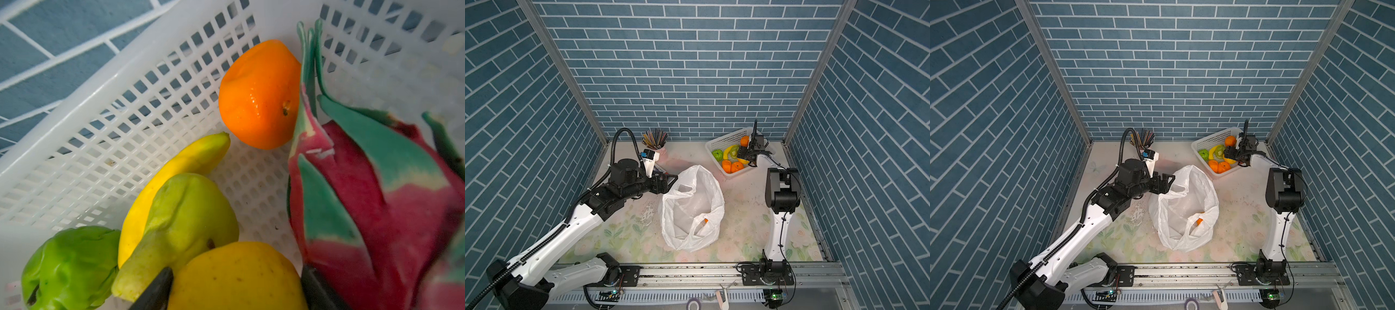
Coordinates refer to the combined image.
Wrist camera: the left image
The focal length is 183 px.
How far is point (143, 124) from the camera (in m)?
0.162
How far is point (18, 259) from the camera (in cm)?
16.7
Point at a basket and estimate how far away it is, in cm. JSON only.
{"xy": [82, 127], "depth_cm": 14.3}
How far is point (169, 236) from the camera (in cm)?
10.3
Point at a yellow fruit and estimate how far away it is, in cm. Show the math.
Location: (238, 282)
Opposite edges: (172, 283), (300, 283)
Size in the image = 300 − 172 = 128 px
Real size ≈ 5.8 cm
Depth = focal length × real size / size in the image = 183 × 5.8 / 128 = 8.3 cm
